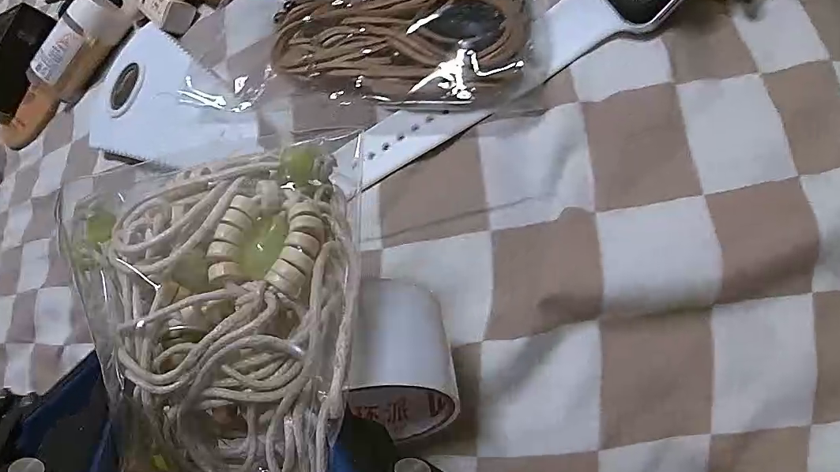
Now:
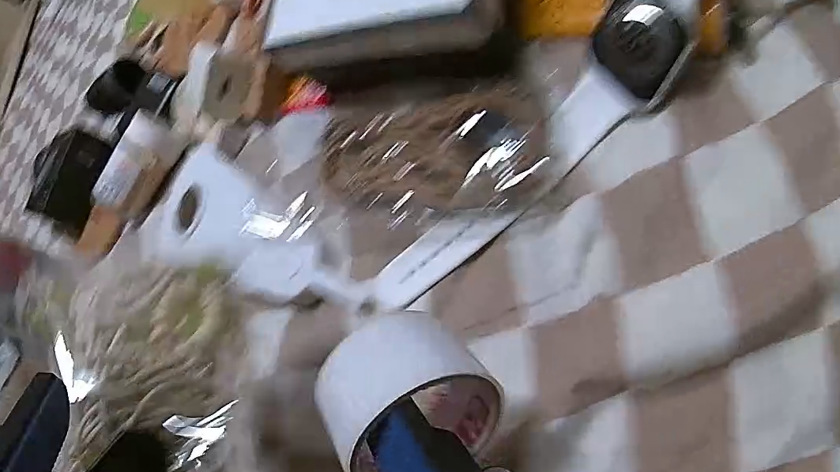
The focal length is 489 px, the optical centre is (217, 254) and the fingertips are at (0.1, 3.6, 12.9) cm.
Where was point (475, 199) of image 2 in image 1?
[439, 91]
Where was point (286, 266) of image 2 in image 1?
[222, 144]
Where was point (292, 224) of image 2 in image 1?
[230, 104]
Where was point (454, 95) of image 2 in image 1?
out of view
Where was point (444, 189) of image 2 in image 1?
[406, 76]
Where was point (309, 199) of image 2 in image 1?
[253, 79]
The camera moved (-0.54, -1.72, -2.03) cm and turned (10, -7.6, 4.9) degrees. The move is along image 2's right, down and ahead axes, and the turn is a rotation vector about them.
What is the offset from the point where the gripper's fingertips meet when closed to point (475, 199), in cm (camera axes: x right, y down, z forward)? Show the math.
In image 1: (439, 91)
Lens distortion: too large to triangulate
Depth ~ 16.6 cm
Right of the camera ~ 9.8 cm
Down from the camera ~ -2.1 cm
From the fingertips = (right, down, depth) - fingertips = (9.8, -2.1, 16.6) - (0.1, 3.6, 12.9) = (9.7, -5.7, 3.7) cm
Is that point where the fingertips would close? no
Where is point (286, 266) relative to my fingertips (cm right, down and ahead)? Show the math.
In image 1: (222, 144)
Lens distortion: small
Without the rotation = (222, 144) rotated by (-10, 7.6, -4.9) degrees = (281, 228)
Parallax in y = 228 - 266 = -38 px
Pixels from centre = 228 - 254 = -26 px
Depth = (focal length * move down - pixels from centre * move ahead) / parallax = (489 * (-1.72) - (-26) * (-2.03)) / (-38) = (-841.08 - 52.78) / (-38) = -893.86 / (-38) = 23.5 cm
Right of the camera = (x - centre x) * depth / focal length = (286 - 217) * 23.5 / 489 = 3.3 cm
Down from the camera = (y - centre y) * depth / focal length = (266 - 254) * 23.5 / 489 = 0.6 cm
From the fingertips = (right, down, depth) - fingertips = (3.3, 0.6, 23.5) - (0.1, 3.6, 12.9) = (3.2, -3.0, 10.6) cm
Is that point where the fingertips would close? no
